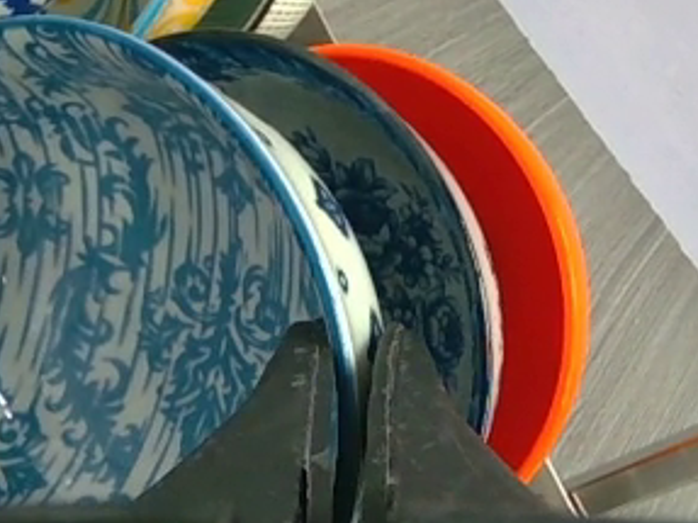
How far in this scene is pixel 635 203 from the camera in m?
0.50

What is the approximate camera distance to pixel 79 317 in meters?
0.18

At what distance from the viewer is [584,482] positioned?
9.75 inches

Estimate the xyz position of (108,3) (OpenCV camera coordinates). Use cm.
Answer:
(-4.7, -5.0, 18.5)

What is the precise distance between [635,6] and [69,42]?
453 millimetres

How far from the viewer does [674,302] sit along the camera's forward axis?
0.48 meters

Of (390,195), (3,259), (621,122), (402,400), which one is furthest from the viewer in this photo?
(621,122)

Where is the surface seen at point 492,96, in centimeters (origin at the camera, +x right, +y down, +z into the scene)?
(7.0, -8.0, 46.0)

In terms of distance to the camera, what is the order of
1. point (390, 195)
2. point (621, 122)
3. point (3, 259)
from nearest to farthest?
point (390, 195)
point (3, 259)
point (621, 122)

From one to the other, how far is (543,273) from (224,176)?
0.216 feet

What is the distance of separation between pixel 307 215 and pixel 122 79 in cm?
4.6

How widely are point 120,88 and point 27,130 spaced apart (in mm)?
27

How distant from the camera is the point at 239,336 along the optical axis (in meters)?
0.17

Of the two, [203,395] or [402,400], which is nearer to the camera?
[402,400]

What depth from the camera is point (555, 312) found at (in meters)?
0.18

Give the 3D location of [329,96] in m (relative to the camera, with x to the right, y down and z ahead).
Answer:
(-0.003, -0.029, 0.167)

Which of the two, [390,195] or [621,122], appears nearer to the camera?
[390,195]

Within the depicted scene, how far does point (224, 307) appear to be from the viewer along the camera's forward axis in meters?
0.17

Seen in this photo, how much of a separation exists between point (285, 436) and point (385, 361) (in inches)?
1.20

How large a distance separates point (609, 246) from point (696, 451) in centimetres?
25.2

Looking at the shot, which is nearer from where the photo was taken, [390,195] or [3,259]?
[390,195]

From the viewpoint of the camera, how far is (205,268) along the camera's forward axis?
0.17 meters

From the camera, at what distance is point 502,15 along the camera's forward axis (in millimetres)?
504
